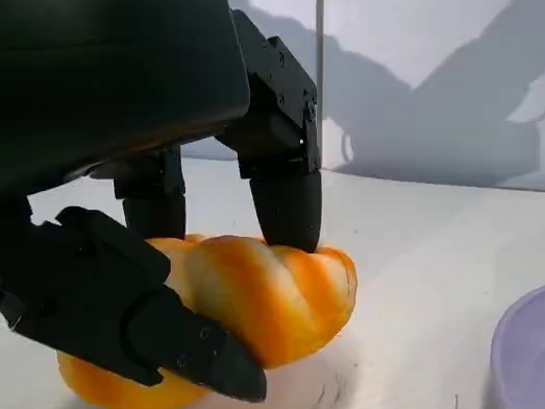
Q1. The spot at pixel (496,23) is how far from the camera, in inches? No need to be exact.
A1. Approx. 14 inches.

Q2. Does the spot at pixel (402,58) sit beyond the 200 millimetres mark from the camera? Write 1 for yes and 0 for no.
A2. 1

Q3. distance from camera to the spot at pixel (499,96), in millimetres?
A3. Approx. 362 millimetres.

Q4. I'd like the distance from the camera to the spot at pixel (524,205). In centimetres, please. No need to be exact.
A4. Approx. 33 centimetres.

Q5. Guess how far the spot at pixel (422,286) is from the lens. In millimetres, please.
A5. Approx. 221 millimetres.

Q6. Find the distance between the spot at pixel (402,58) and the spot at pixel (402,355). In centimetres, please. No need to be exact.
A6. Approx. 29 centimetres.

